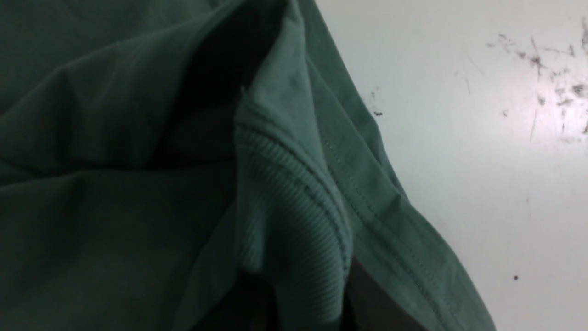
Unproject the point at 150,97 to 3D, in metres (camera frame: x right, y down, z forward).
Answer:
(-0.055, -0.028, 0.158)

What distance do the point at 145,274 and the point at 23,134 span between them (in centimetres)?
7.1

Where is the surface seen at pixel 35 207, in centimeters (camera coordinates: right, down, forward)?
(-10.0, 1.4, 15.9)

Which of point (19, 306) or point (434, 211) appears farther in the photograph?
point (434, 211)

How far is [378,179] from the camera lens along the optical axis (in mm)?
219

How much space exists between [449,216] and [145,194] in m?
0.161

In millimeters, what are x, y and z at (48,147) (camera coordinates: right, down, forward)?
(-98, -9, 166)

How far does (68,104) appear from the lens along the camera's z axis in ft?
0.532

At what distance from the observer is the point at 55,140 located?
16.6 cm

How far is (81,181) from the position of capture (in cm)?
16.7

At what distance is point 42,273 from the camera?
0.157 m

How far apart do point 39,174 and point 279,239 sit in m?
0.128

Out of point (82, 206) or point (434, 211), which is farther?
point (434, 211)

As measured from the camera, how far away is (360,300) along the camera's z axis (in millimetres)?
84

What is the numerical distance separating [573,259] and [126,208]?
26.8 centimetres

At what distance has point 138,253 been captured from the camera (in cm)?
16.7

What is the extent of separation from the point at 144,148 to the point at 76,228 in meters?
0.041

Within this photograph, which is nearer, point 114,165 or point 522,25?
point 114,165

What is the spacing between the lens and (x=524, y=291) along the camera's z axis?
25.3 cm

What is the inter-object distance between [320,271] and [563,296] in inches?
9.81

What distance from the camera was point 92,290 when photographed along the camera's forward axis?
0.518ft
